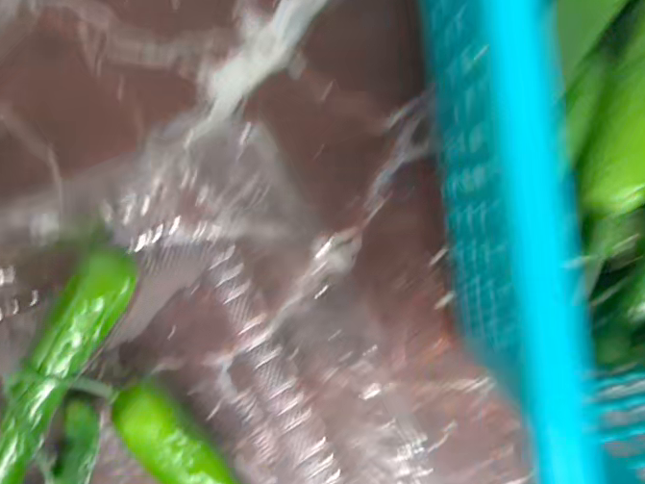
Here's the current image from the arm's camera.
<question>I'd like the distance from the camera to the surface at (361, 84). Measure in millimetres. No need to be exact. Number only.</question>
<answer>225</answer>
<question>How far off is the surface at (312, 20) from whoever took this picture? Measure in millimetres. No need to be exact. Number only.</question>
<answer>220</answer>
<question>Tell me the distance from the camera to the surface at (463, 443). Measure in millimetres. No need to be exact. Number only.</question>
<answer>235</answer>
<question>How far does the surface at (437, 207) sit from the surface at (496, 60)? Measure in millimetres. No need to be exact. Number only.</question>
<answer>99</answer>
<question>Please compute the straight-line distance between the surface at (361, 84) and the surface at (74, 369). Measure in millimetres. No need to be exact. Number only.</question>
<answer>126</answer>
